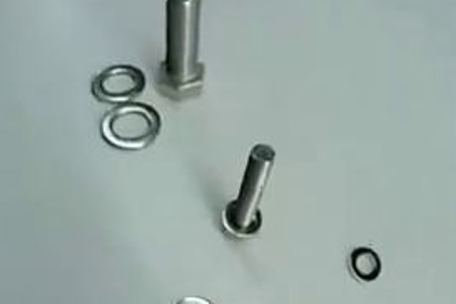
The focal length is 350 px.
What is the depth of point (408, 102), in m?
0.228
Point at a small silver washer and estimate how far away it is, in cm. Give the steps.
Position in the image: (127, 144)
Edge pixels: (101, 126), (159, 126)
Size in the image = 159 − 101 = 58 px
Physical size ≈ 3.5 cm
Distance = focal length × physical size / size in the image = 350 × 3.5 / 58 = 21.1 cm
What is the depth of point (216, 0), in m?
0.294
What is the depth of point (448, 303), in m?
0.143
